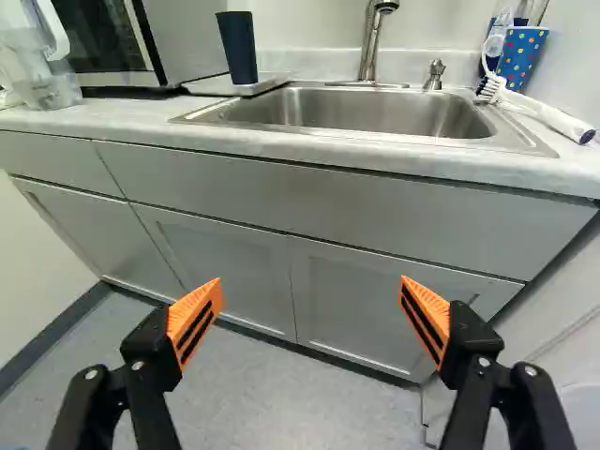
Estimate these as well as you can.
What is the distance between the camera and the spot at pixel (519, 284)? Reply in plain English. The spot at pixel (519, 284) lies at roughly 15.1 inches from the camera.
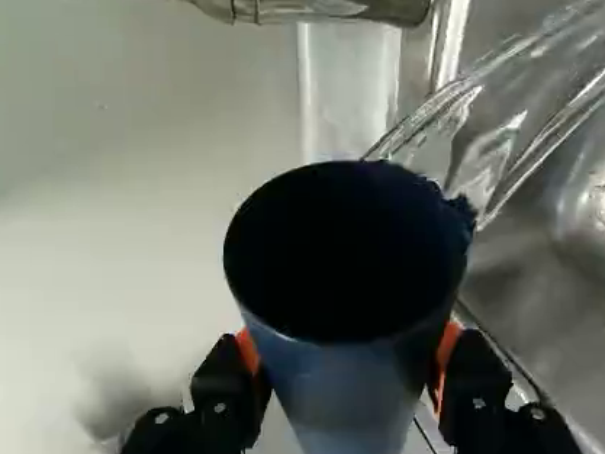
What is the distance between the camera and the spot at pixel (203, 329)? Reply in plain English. The spot at pixel (203, 329) lies at roughly 22.9 inches from the camera.
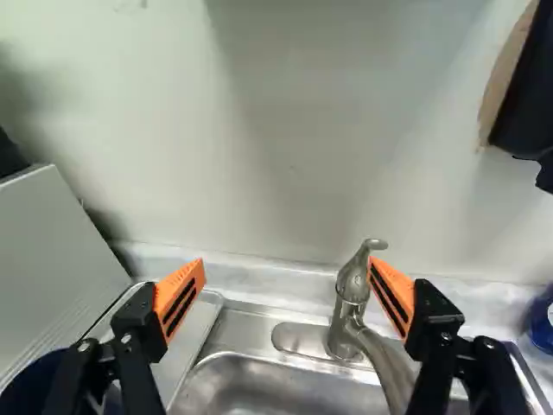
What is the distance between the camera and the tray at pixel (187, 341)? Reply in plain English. The tray at pixel (187, 341) lies at roughly 15.4 inches from the camera.
